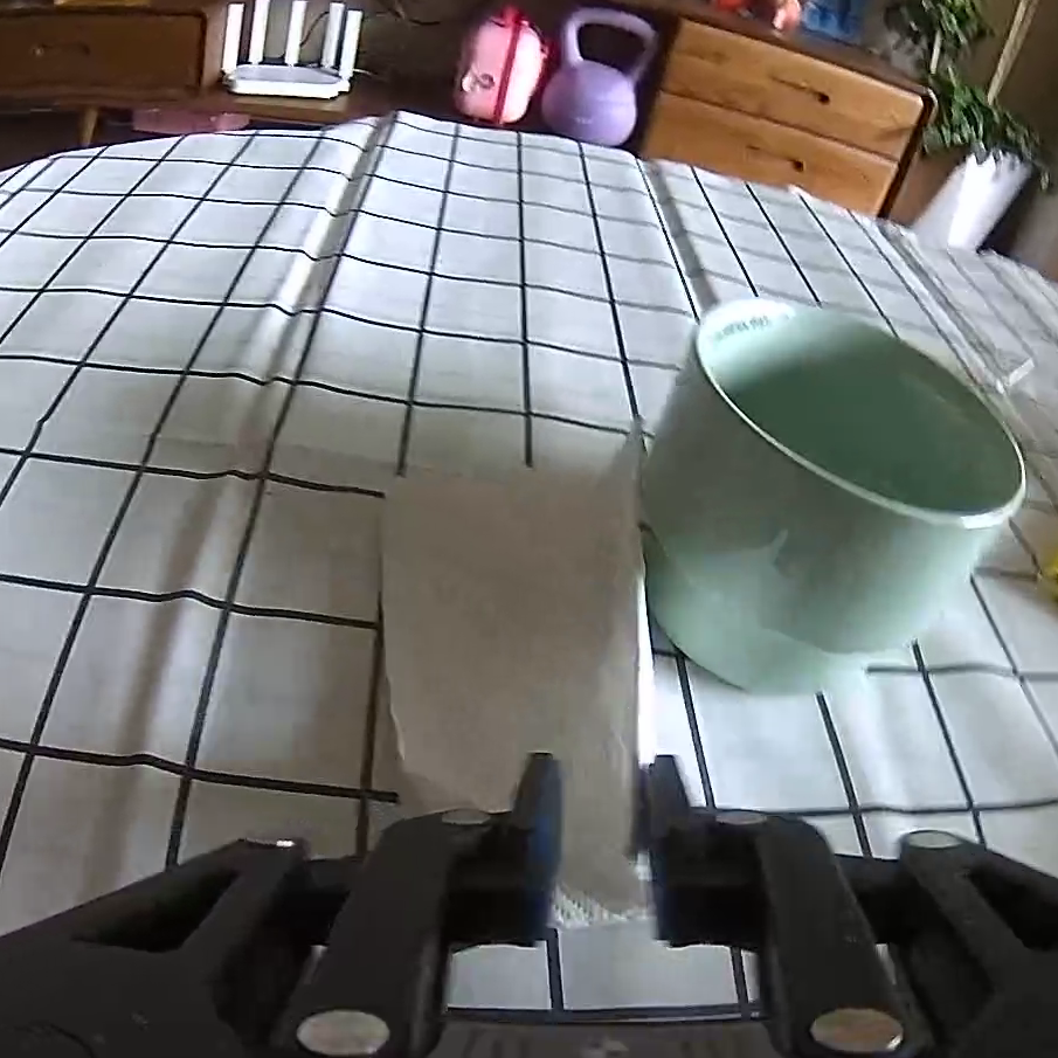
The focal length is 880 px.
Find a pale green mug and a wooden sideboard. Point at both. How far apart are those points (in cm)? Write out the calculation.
Pale green mug: at (828, 500), depth ≈ 16.9 cm
Wooden sideboard: at (787, 102), depth ≈ 145.0 cm
Difference across the image ≈ 90.0 cm
Depth difference = 145.0 − 16.9 = 128.1 cm
Straight-line distance = √(difference across the image² + depth difference²) = √(90.0² + 128.1²) = 156.6 cm
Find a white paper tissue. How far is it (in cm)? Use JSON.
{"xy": [512, 630], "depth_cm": 20.8}
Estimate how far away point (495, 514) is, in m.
0.24
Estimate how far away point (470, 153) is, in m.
0.46
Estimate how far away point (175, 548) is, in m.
0.21
